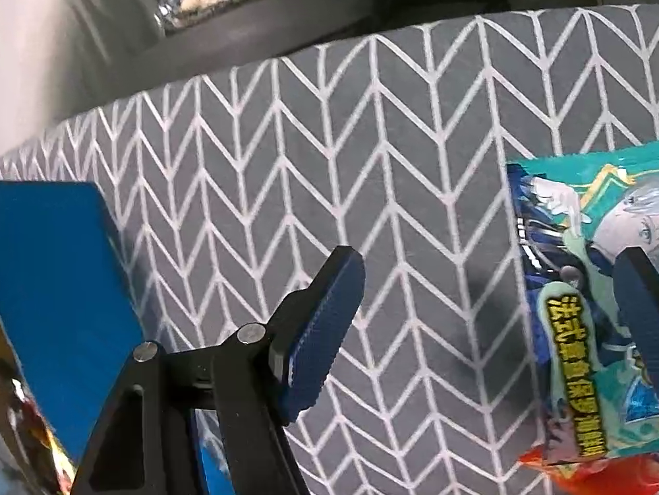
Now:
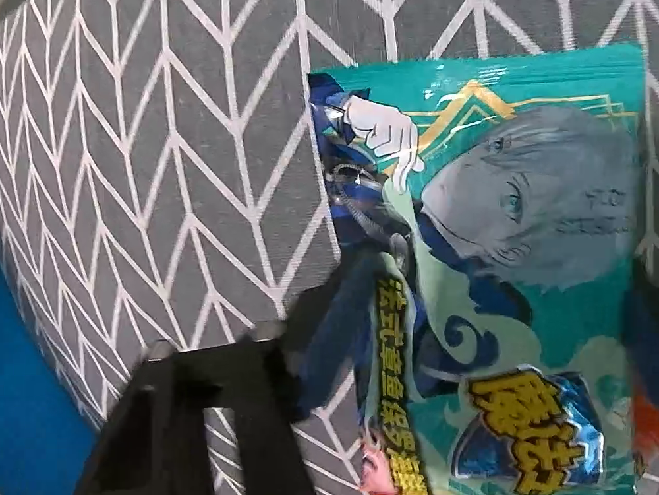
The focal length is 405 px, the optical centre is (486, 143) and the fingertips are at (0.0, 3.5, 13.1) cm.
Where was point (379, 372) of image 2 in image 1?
[561, 364]
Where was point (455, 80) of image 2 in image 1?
[596, 165]
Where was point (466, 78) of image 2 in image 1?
[604, 163]
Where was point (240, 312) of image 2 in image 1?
[436, 332]
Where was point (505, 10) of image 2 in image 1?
[623, 123]
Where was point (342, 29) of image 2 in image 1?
[524, 135]
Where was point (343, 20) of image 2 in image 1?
[525, 129]
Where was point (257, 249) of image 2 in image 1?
[459, 284]
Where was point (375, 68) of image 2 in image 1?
[548, 160]
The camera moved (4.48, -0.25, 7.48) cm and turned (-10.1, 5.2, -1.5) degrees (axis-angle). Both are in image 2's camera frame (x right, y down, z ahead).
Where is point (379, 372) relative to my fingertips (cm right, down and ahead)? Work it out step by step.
Match in image 1: (561, 364)
Lens distortion: too large to triangulate
Estimated depth ≈ 9.5 cm
Right of the camera ≈ -2.9 cm
Down from the camera ≈ 6.3 cm
From the fingertips = (right, down, depth) − fingertips = (-2.9, 6.3, 9.5) − (0.0, 3.5, 13.1) = (-2.9, 2.8, -3.6) cm
Between the fingers? maybe
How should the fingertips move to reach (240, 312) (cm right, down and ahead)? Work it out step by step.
Match in image 1: (436, 332)
Lens distortion: too large to triangulate
Estimated depth ≈ 11.7 cm
Right of the camera ≈ -8.9 cm
Down from the camera ≈ 6.1 cm
From the fingertips = (right, down, depth) − fingertips = (-8.9, 6.1, 11.7) − (0.0, 3.5, 13.1) = (-8.9, 2.6, -1.4) cm
Between the fingers? no
